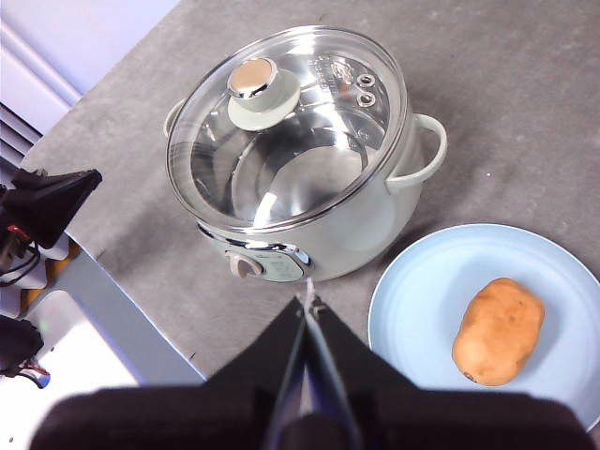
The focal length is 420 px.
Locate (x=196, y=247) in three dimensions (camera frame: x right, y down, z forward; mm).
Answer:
(-141, 30, 537)

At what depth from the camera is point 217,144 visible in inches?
18.56

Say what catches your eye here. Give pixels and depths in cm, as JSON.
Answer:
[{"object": "steamer", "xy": [309, 234], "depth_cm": 35.9}]

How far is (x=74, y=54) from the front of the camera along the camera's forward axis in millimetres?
1310

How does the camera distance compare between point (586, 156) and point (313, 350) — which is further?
point (586, 156)

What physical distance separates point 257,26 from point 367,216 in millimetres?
496

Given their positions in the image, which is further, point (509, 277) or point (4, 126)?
point (4, 126)

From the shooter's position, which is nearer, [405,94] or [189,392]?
[189,392]

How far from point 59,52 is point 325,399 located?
151.2 centimetres

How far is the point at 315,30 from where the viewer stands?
0.425m

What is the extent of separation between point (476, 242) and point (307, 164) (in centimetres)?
21.8

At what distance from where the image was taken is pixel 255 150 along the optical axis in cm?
51.2

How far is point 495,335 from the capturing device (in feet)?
1.077

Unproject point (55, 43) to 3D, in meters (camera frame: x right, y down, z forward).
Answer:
(-0.750, -0.538, 1.262)

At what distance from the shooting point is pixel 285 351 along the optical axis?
3.65 inches

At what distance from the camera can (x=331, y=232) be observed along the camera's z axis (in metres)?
0.362

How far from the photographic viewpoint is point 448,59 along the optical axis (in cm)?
54.6

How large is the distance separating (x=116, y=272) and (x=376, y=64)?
414 mm
